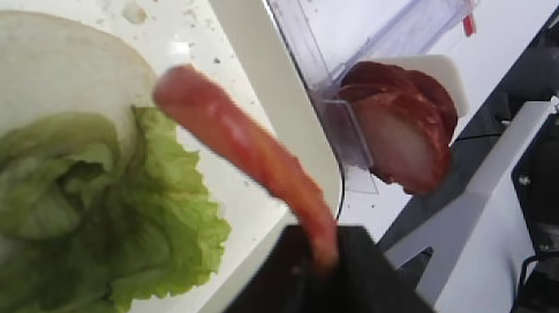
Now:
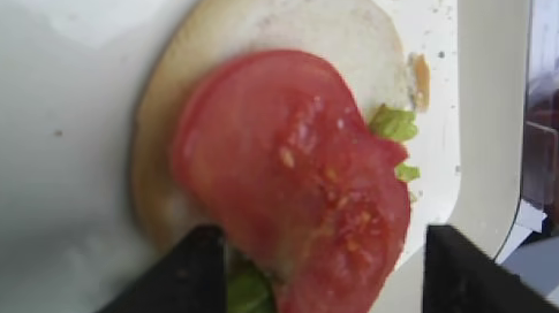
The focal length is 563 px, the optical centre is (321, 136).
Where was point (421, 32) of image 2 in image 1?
[183, 46]
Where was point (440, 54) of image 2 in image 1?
[216, 60]
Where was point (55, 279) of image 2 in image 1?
out of view
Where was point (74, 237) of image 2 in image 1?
out of view
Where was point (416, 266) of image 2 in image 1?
[264, 249]
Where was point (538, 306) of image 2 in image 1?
on the gripper
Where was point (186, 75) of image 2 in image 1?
out of view
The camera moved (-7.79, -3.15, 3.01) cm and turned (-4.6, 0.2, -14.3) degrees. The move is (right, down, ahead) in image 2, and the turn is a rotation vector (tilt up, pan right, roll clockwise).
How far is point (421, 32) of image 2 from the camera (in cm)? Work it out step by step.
Match in image 1: (183, 46)
Lens distortion: small
Without the rotation = (183, 46) rotated by (4.6, -0.2, 14.3) degrees = (211, -33)
Disparity in x = 211 - 421 = -210 px
Pixels from centre = 211 - 321 = -110 px
Depth = (focal length * move right - pixels from centre * move ahead) / disparity = (563 * (-7.79) - (-110) * 3.01) / (-210) = (-4385.77 - (-331.1)) / (-210) = -4054.67 / (-210) = 19.3 cm
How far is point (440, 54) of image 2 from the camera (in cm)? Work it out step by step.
Match in image 1: (216, 60)
Lens distortion: small
Without the rotation = (216, 60) rotated by (4.6, -0.2, 14.3) degrees = (240, -11)
Disparity in x = 240 - 440 = -200 px
Pixels from centre = 240 - 321 = -81 px
Depth = (focal length * move right - pixels from centre * move ahead) / disparity = (563 * (-7.79) - (-81) * 3.01) / (-200) = (-4385.77 - (-243.81)) / (-200) = -4141.96 / (-200) = 20.7 cm
